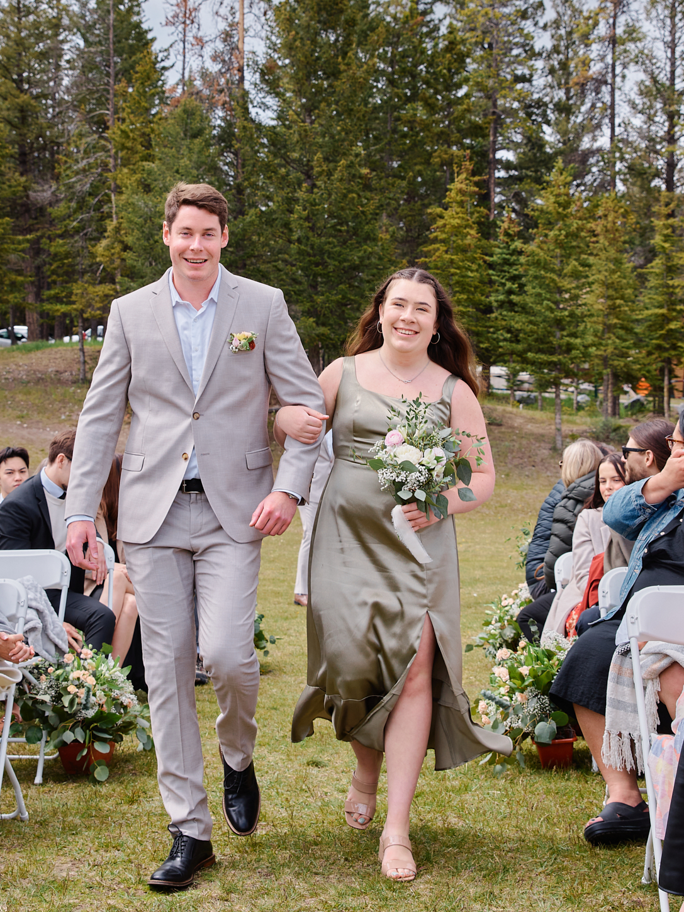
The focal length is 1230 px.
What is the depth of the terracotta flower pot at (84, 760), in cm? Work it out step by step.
Endpoints: (58, 752), (113, 755)
Physical size ≈ 26.9 cm
Apparent size = √((113 - 58)² + (755 - 752)²) = 55 px
Distance = focal length · physical size / apparent size = 1230 · 26.9 / 55 = 601.6 cm
